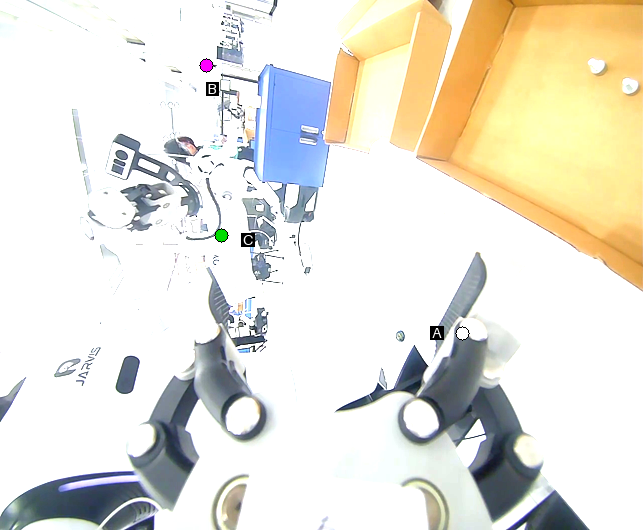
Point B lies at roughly 543.8 centimetres from the camera.
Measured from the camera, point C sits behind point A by 44.8 centimetres.
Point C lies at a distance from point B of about 712.4 centimetres.
